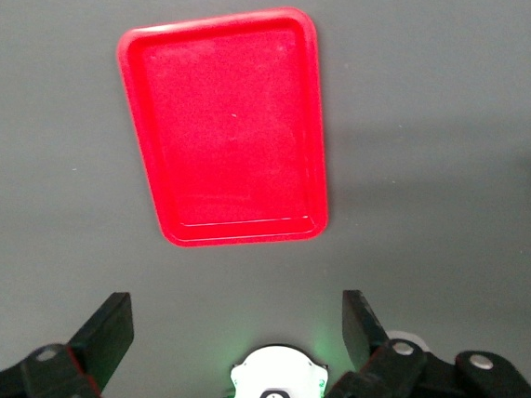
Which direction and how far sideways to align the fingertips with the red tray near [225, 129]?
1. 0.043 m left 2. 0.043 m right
1.

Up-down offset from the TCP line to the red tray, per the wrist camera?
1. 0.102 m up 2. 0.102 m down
1.

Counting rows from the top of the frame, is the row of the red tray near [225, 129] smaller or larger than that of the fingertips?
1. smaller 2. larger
1.

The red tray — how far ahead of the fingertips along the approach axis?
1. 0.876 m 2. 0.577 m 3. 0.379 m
3.

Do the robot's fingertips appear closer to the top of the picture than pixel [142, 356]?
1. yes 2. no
1.

